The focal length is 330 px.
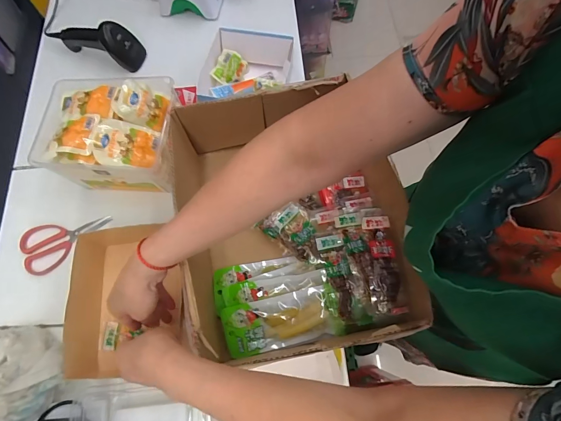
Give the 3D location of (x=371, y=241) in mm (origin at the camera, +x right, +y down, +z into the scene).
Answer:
(124, 43, 443)

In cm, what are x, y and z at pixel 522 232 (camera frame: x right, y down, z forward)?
(16.0, 1.4, 21.6)

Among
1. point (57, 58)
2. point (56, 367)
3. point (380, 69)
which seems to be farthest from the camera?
point (57, 58)

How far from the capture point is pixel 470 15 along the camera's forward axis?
0.687 feet

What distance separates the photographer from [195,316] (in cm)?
37.5

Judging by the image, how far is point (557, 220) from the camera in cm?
20.6

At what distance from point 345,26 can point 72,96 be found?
1.898 meters

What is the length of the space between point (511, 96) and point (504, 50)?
3.1cm

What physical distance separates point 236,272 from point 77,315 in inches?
9.37

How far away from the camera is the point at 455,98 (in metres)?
0.238

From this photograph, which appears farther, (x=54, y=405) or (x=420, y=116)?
(x=54, y=405)

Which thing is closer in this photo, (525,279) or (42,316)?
(525,279)

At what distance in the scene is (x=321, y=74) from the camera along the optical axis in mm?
1368

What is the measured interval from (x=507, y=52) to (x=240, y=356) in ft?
1.495

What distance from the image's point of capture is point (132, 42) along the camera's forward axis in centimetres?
67.3

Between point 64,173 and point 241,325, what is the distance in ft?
1.230

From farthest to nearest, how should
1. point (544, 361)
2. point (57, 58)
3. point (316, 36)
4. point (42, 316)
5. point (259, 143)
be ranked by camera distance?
point (316, 36) → point (57, 58) → point (42, 316) → point (259, 143) → point (544, 361)

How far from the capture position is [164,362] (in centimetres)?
31.7

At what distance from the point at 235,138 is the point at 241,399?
420mm

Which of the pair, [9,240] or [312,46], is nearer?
[9,240]

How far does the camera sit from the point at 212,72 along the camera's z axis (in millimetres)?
634

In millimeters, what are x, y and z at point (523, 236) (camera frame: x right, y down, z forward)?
(163, 18, 218)

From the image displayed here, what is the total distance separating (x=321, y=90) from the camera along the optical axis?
49.4cm
